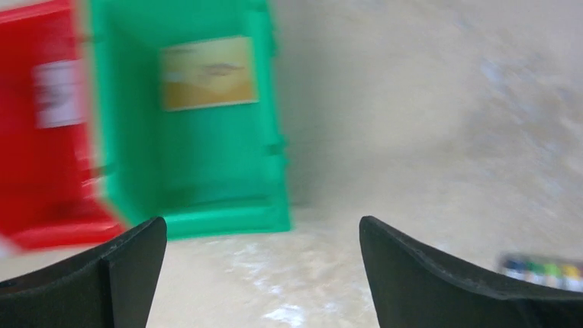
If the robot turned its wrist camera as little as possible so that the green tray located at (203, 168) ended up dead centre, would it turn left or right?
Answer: Left
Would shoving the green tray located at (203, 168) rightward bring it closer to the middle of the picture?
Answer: Yes
